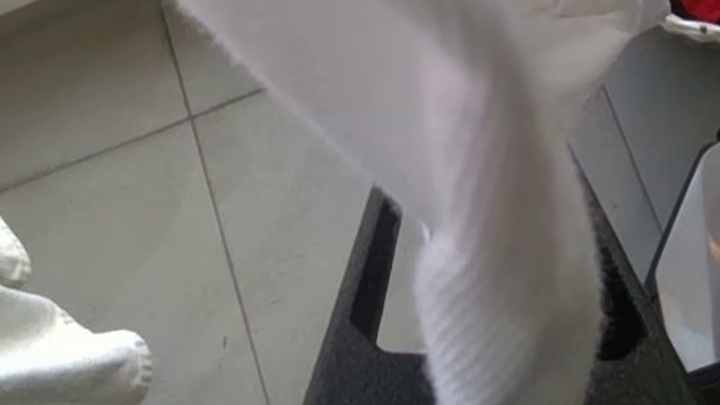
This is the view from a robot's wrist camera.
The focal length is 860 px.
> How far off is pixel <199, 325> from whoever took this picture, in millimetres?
1374 mm
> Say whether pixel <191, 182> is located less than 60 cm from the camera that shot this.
no
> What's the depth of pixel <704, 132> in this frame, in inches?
46.2 in
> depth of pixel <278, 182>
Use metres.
1.353 m
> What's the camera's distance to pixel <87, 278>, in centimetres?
142.5 cm
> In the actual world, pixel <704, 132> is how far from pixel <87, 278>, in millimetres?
985 mm
